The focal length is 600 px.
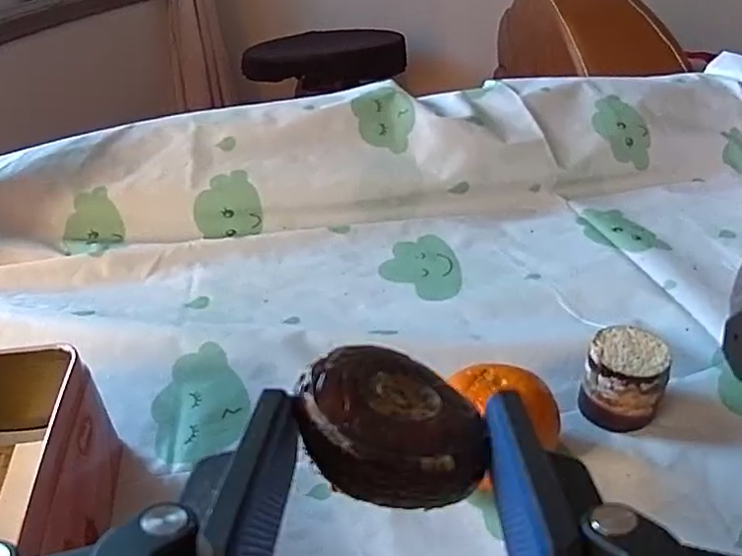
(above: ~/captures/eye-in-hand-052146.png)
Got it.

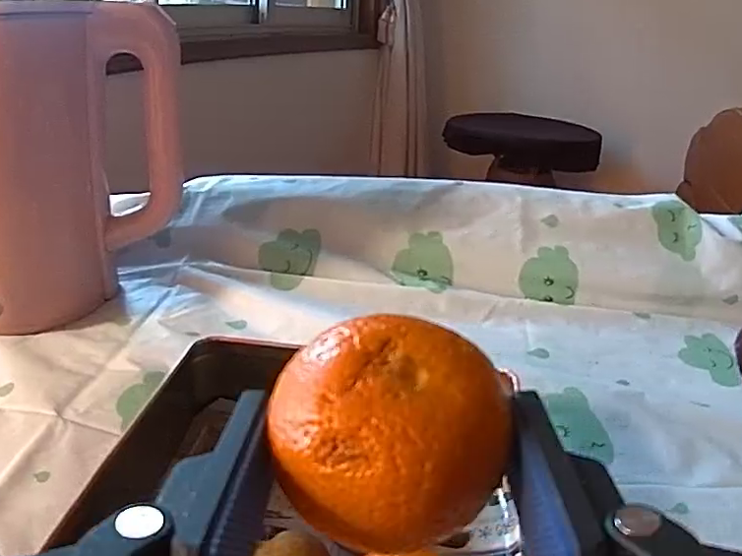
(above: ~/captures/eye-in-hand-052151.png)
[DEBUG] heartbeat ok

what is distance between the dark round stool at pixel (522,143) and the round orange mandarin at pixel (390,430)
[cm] 204.4
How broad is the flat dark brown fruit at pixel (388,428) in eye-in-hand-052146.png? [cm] 4.1
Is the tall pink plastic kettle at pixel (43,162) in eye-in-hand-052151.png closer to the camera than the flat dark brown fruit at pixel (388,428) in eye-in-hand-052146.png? Nope
